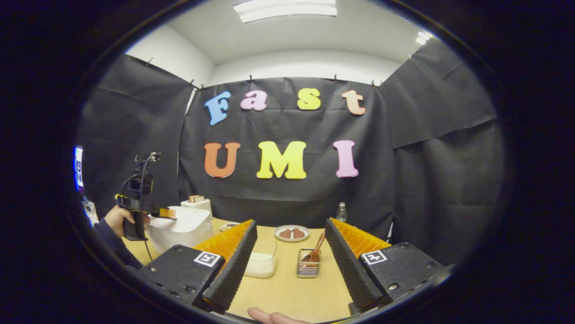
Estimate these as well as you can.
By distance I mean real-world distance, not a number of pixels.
What is the Euclidean distance between the spot at [170, 127] and the spot at [188, 175]?
=> 50.3 centimeters
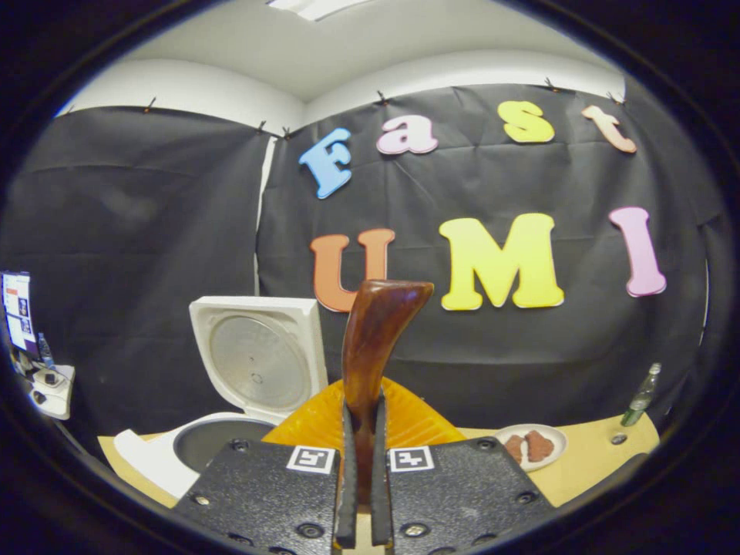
What is the Euclidean distance between the spot at [297, 300] and the spot at [404, 425]?
=> 27.1 centimeters
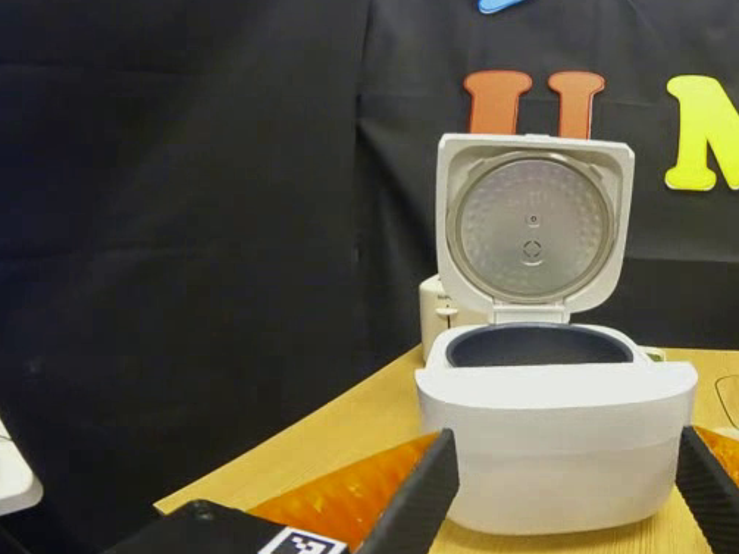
What is the Euclidean distance between the spot at [481, 360] and the spot at [489, 77]?
=> 75.3 centimeters
